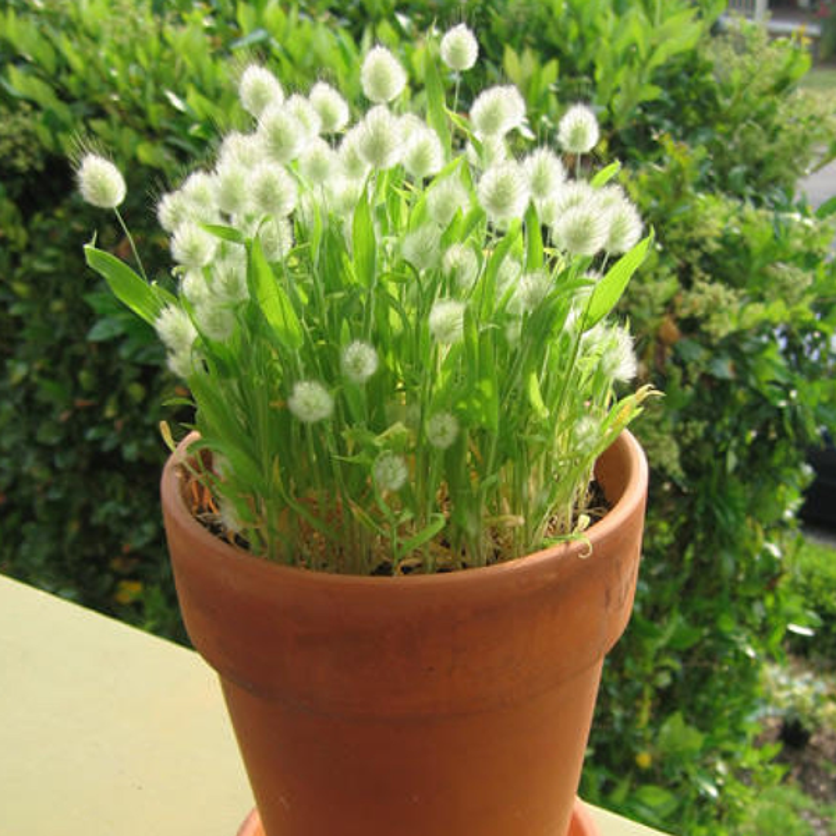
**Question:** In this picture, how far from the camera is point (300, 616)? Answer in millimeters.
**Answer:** Maybe 602 mm.

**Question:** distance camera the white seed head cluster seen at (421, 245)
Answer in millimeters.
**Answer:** Somewhere near 586 mm.

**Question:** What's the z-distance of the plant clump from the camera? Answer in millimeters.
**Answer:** Close to 631 mm.

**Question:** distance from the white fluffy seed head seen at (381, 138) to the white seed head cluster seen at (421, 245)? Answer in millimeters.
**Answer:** Close to 41 mm.

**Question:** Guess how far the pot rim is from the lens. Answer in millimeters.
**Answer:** 595 mm from the camera.

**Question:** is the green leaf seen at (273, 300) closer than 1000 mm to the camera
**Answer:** Yep

